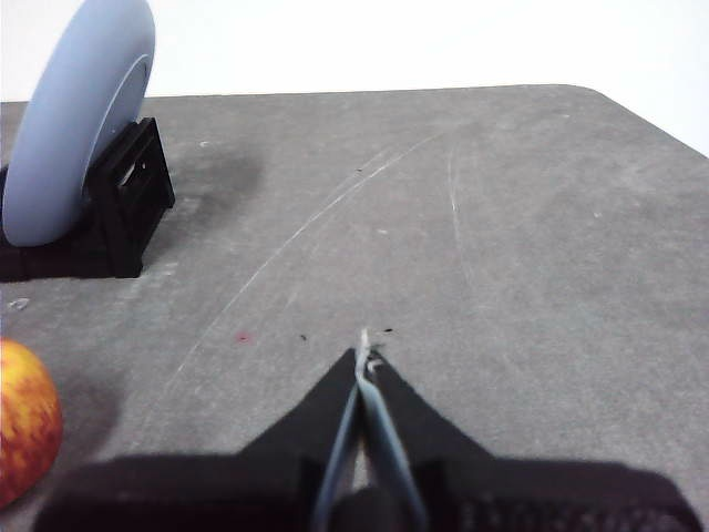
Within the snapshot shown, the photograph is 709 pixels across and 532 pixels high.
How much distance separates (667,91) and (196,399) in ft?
2.69

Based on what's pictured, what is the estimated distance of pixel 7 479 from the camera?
0.650 ft

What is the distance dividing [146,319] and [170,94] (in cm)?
50.9

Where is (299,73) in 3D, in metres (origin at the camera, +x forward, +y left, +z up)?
(0.720, 0.091, 0.274)

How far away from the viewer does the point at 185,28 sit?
0.67m

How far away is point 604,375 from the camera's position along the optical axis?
0.28 metres

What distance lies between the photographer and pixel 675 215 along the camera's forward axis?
0.43 meters

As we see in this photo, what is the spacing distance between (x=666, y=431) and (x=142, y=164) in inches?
14.97

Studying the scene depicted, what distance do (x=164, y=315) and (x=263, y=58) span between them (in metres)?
0.50

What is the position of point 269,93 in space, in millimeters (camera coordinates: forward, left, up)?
(731, 137, 249)

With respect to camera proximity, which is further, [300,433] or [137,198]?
[137,198]

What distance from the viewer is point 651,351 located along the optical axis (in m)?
0.29

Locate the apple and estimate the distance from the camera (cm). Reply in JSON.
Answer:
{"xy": [22, 416], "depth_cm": 20.3}

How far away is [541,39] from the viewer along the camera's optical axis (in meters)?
0.72

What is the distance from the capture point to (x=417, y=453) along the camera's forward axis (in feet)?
0.26

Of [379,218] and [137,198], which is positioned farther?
[379,218]

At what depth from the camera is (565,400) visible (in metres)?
0.26

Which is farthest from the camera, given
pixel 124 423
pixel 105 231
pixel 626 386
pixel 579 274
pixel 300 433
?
pixel 579 274
